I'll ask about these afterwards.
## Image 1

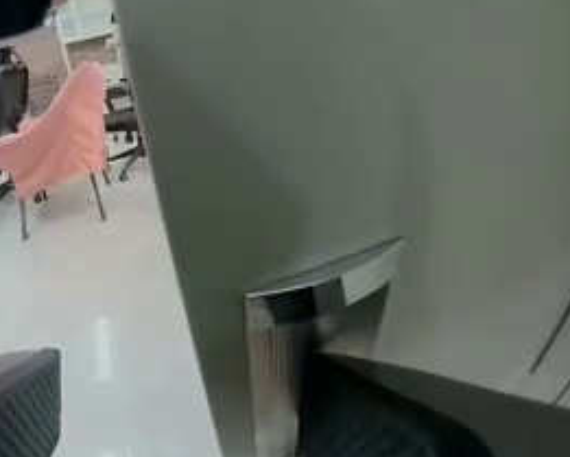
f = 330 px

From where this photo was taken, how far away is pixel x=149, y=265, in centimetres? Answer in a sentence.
The estimated depth of pixel x=149, y=265 from the camera is 136cm.
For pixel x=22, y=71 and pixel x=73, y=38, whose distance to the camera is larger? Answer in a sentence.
Of pixel x=22, y=71 and pixel x=73, y=38, the one sitting further away is pixel x=73, y=38.
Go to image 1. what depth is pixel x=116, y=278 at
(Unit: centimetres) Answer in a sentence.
Pixel x=116, y=278 sits 128cm from the camera.
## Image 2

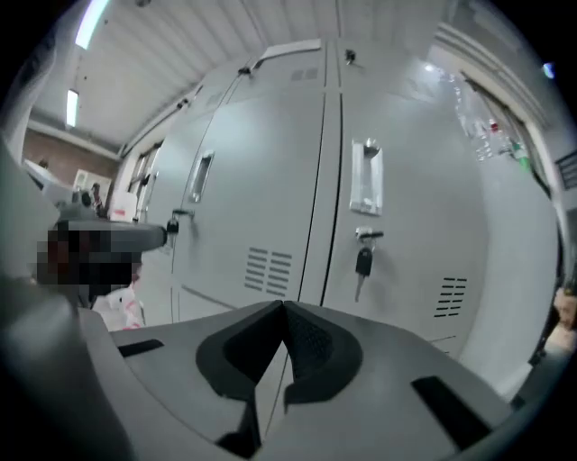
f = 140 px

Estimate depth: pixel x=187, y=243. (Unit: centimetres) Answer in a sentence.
The estimated depth of pixel x=187, y=243 from the camera is 24cm.
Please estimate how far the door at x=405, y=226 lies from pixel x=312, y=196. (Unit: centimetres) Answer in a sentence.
Measured point to point, the door at x=405, y=226 and pixel x=312, y=196 are 13cm apart.
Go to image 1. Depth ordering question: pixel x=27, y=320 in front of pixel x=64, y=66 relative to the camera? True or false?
true
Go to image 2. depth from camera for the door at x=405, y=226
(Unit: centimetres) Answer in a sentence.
The camera sees the door at x=405, y=226 at a depth of 14cm.
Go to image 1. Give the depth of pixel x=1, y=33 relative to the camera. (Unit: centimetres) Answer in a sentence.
The depth of pixel x=1, y=33 is 12cm.
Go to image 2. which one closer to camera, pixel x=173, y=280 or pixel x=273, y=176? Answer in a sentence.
Between pixel x=273, y=176 and pixel x=173, y=280, the nearer to the camera turns out to be pixel x=273, y=176.
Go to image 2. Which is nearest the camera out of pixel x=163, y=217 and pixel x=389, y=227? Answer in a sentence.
Out of pixel x=163, y=217 and pixel x=389, y=227, closest to the camera is pixel x=389, y=227.
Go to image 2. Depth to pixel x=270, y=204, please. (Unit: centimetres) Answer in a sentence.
The camera is separated from pixel x=270, y=204 by 20cm.
